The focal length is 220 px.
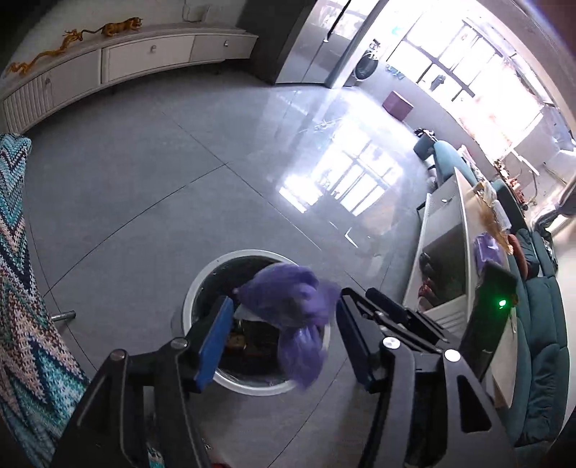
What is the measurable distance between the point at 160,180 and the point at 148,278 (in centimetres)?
35.7

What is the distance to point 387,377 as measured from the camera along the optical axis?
6.3cm

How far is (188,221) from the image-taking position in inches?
25.03

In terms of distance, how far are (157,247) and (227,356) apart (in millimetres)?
366

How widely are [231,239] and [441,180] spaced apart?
1.51 metres

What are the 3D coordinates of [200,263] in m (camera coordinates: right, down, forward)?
(-0.238, 0.059, 0.589)

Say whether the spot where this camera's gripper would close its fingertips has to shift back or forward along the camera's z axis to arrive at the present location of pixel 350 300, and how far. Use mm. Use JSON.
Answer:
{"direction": "back", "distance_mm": 19}

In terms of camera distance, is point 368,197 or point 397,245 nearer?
point 397,245

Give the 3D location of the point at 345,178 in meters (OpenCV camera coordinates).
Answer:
(0.314, -0.333, 1.095)

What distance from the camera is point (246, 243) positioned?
678 mm

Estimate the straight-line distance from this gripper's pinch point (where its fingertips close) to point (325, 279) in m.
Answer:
0.62

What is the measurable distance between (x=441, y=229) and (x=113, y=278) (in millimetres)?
1197

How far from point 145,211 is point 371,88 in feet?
12.02

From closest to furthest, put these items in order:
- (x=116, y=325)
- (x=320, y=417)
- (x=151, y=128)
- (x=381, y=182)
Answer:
(x=116, y=325) → (x=320, y=417) → (x=151, y=128) → (x=381, y=182)

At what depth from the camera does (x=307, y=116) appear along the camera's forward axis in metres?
1.34

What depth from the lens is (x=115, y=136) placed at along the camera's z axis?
2.192 feet

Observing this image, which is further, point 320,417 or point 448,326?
point 320,417

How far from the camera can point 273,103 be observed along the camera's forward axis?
4.116 ft

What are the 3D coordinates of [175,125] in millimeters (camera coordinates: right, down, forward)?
(-507, -538, 827)

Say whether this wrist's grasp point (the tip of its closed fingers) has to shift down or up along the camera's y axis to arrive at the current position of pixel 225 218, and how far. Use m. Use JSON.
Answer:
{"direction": "up", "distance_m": 0.111}

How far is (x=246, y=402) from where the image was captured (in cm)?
44.5

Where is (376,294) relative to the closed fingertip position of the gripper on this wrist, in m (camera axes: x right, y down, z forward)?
(0.100, 0.022, 0.093)

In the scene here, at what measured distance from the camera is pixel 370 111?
2.16 metres

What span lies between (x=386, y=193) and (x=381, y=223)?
297 millimetres

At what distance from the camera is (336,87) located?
207.9 cm

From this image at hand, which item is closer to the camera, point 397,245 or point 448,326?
point 448,326

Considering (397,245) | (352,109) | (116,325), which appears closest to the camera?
(116,325)
